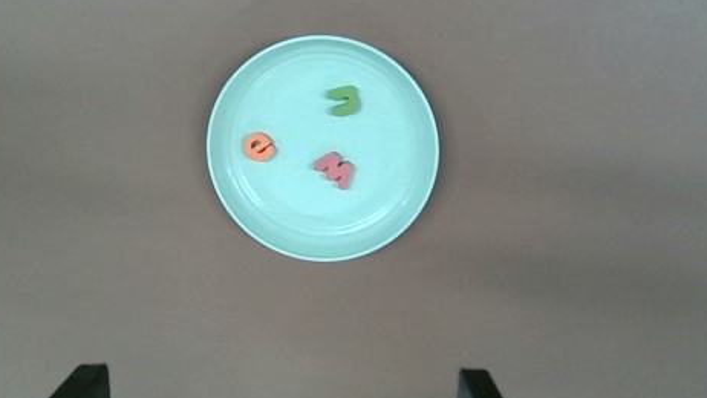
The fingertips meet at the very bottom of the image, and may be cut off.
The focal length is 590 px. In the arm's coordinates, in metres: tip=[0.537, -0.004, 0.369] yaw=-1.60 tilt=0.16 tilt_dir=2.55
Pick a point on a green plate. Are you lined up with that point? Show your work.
Green plate: at (293, 72)
Going straight down, the gripper lands at: (346, 130)
Error right in the image ≈ -0.046 m
Error up in the image ≈ 0.052 m
Image right, in the arm's axes = (cos(yaw), sin(yaw)) = (cos(-1.60), sin(-1.60)) = (-0.029, -1.000)
Image up, in the arm's axes = (-sin(yaw), cos(yaw)) = (1.000, -0.029)
Move = error right * image right + error up * image up = -0.046 * (-0.029, -1.000) + 0.052 * (1.000, -0.029) = (0.053, 0.044) m
New position = tip + move = (0.537, -0.004) + (0.053, 0.044) = (0.590, 0.040) m
Length of the move = sqrt(0.053^2 + 0.044^2) = 0.069 m
Lined up (within 0.02 m)? 0.069 >= 0.02, so no
